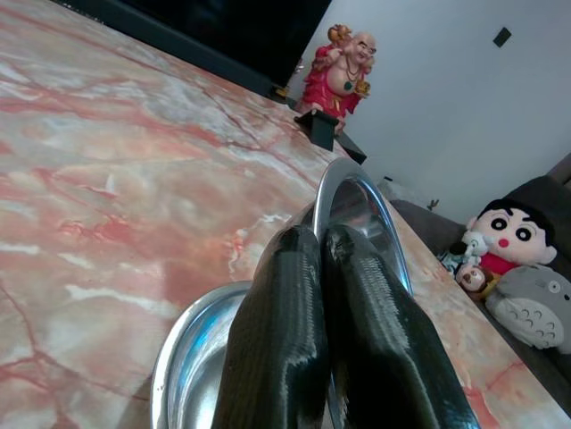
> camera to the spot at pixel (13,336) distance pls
About 192 mm
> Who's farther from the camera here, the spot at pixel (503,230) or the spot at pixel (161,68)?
The spot at pixel (503,230)
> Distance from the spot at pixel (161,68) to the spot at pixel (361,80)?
About 1150 mm
